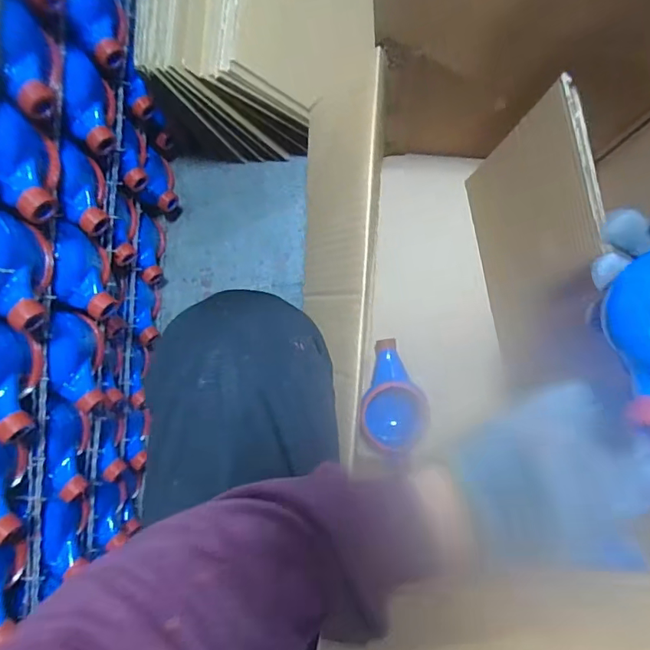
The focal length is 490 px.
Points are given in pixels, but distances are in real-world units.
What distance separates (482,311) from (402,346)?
0.111m

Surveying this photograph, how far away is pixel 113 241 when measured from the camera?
20.38 inches

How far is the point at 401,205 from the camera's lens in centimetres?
63.1

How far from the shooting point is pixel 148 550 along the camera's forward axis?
23.5cm

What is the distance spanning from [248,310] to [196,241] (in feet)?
1.205

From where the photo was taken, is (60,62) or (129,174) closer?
(60,62)

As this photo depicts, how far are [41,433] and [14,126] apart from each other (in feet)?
0.808

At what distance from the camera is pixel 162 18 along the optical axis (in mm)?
430

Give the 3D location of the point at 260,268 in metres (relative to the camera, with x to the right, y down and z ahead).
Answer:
(-0.088, -0.077, 0.667)

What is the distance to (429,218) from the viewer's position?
0.628 meters

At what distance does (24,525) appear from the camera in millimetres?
417

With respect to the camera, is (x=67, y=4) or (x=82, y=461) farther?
(x=82, y=461)

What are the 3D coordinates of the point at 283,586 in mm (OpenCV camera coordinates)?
(-20, 126, 236)

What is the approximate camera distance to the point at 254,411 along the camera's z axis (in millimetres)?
329

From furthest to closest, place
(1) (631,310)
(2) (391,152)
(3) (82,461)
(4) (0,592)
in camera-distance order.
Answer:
(2) (391,152) > (3) (82,461) > (4) (0,592) > (1) (631,310)

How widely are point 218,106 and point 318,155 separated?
134 millimetres

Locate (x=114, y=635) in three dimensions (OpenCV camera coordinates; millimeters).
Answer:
(-88, 130, 205)

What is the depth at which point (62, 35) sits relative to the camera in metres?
0.413

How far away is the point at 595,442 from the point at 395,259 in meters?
0.368

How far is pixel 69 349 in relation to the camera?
45.2cm

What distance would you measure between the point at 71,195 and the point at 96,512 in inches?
12.95

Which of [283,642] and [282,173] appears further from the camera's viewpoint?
[282,173]

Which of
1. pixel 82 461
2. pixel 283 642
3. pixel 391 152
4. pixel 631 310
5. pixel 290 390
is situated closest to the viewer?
pixel 283 642
